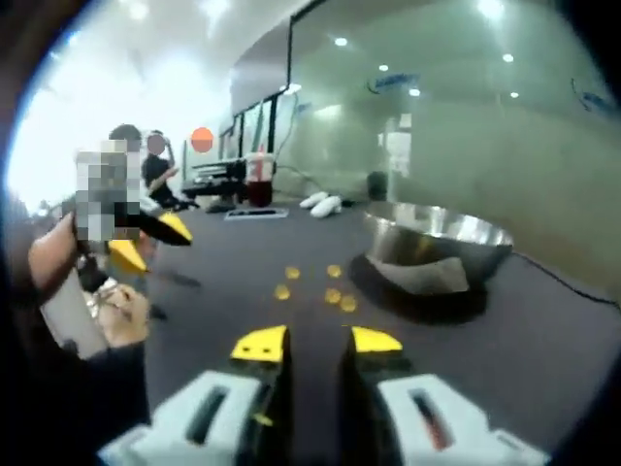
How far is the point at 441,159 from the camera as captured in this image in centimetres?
52.7

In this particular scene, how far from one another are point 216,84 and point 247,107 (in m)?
3.01

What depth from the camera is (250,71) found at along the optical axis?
2.337 ft

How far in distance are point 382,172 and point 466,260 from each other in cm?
67.8

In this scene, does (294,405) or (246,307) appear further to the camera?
(246,307)

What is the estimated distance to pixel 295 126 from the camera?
46.62 inches

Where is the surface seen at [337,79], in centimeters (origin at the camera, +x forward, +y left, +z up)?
(80.3, -9.1, 78.3)

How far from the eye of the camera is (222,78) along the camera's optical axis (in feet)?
8.15

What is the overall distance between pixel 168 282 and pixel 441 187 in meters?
0.71

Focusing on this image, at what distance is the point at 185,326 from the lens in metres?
0.14

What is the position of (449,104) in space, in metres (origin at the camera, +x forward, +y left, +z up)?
(0.442, -0.409, 0.410)

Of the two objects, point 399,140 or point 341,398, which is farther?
point 399,140

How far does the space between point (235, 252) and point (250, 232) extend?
4.22 inches

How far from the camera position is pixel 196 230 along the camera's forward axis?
1.279 feet

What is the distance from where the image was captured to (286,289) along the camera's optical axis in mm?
218

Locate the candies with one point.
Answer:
(332, 295)

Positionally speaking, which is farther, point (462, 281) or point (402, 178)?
point (402, 178)

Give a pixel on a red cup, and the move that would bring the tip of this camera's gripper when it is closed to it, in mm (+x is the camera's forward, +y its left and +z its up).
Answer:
(258, 180), offset (505, 210, 236)

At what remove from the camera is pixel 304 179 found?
1193mm

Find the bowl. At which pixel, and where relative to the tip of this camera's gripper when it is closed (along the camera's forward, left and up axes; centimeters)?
(437,243), offset (0.7, -7.7, 4.9)
